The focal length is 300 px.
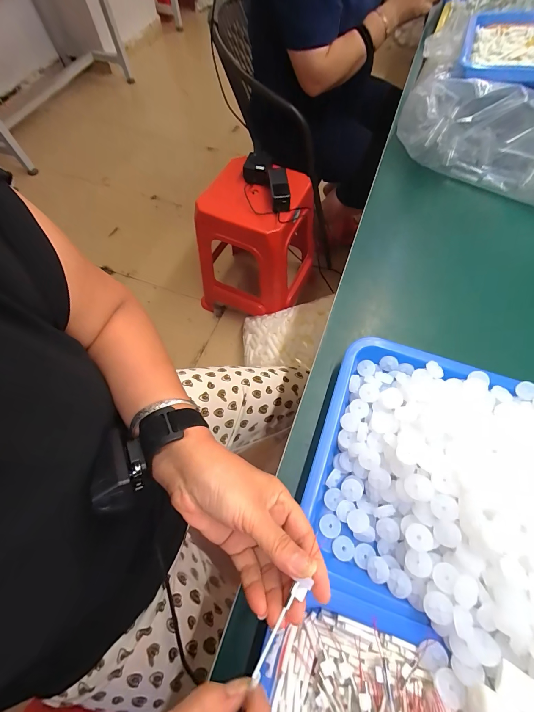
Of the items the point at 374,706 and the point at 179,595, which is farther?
the point at 179,595

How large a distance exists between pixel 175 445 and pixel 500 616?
10.93 inches

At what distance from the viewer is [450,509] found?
26.0 cm

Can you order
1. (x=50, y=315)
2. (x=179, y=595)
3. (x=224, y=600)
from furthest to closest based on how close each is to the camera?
1. (x=224, y=600)
2. (x=179, y=595)
3. (x=50, y=315)

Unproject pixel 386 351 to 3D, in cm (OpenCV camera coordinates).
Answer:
(14.5, -0.5, 36.6)

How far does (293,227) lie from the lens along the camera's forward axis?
91.6 centimetres

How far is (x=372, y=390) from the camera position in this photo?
1.115 feet

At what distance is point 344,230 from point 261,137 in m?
0.476

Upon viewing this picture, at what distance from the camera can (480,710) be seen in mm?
206

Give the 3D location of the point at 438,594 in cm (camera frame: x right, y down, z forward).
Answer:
(13.7, 19.1, 24.0)

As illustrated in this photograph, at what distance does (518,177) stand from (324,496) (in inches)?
24.92

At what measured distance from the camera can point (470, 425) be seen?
0.980ft

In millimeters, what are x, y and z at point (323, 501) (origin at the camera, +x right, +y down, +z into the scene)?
(59, 152, 314)

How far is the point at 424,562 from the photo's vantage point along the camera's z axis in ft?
0.852

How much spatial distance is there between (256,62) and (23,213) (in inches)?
51.01

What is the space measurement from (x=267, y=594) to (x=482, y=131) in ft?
2.308

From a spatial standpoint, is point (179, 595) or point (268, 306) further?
point (268, 306)

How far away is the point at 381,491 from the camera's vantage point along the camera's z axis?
0.292m

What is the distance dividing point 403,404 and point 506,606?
0.170 meters

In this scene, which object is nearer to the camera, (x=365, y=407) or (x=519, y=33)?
(x=365, y=407)

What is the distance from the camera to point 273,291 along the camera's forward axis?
108.2cm

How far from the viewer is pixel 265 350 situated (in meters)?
1.010

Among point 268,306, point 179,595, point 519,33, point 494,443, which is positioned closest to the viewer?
point 494,443
